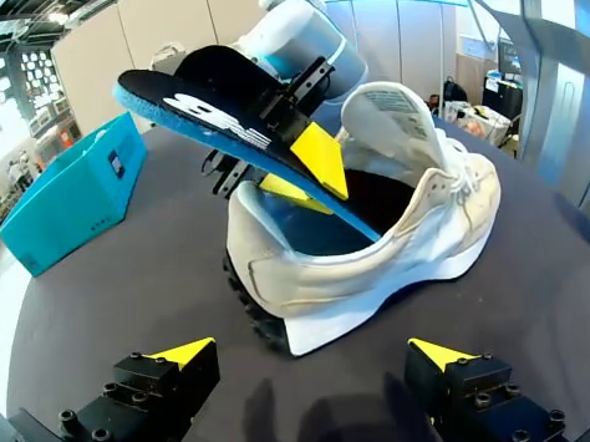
Can you tell me whether the sneaker at [390, 249] or the surface at [356, 29] is closer to the camera? -> Of the sneaker at [390, 249] and the surface at [356, 29], the one in front from the camera's view is the sneaker at [390, 249].
Determine whether the surface at [224, 31] or the surface at [193, 284] is closer to the camera. -> Looking at the surface at [224, 31] and the surface at [193, 284], what sits nearer the lens is the surface at [193, 284].
From where the camera is, is the surface at [471, 126] the more distant one compared to the surface at [174, 319]? -> Yes.
